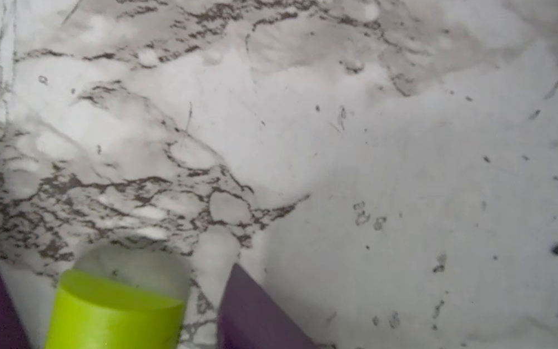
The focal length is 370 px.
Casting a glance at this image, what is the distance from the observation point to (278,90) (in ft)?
0.354

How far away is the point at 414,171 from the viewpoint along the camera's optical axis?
0.340ft

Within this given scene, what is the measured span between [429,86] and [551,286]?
0.199 feet

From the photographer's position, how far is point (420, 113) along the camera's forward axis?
0.341 ft

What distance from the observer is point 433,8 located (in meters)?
0.104

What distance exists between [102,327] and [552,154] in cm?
12.6

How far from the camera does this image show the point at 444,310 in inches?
4.01

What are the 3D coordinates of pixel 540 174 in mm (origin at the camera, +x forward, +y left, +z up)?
(100, -72, 0)

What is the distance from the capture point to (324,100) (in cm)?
10.7

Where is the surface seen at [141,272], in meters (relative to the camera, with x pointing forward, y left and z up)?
(0.110, 0.040, -0.026)

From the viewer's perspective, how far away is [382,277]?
104 millimetres

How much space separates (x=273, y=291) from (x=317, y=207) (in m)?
0.025

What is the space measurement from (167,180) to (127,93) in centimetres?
2.7

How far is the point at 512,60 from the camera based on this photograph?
0.102m

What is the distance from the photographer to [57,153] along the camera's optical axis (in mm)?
114

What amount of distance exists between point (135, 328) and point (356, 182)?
6.8 cm

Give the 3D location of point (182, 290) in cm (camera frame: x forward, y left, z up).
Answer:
(10.9, 2.7, -3.1)
